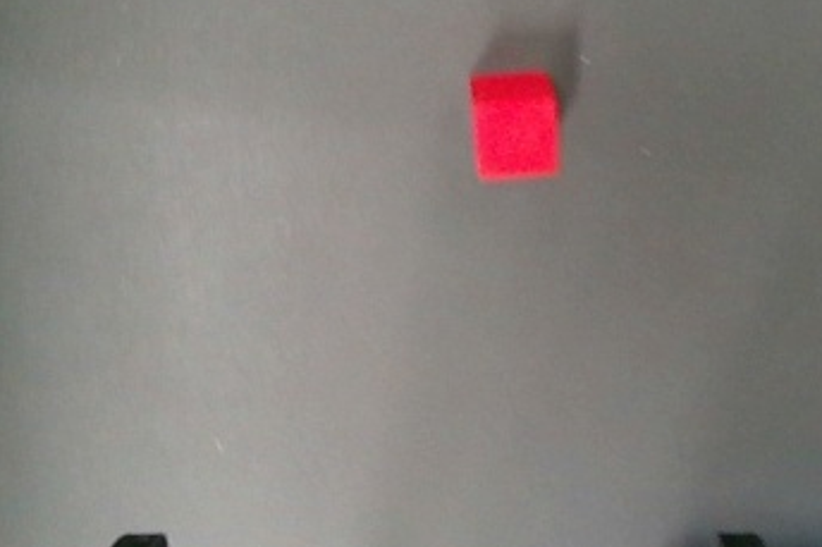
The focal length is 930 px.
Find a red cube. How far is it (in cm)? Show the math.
Pixel: (517, 142)
Opposite edges: (513, 72), (519, 177)
Size in pixels = sqrt((519 - 513)**2 + (177 - 72)**2) = 105 px
Actual size ~ 4.6 cm
Depth = focal length * actual size / size in pixels = 930 * 4.6 / 105 = 40.7 cm
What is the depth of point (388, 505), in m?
0.540
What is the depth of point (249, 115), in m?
0.413
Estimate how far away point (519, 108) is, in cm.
38.5
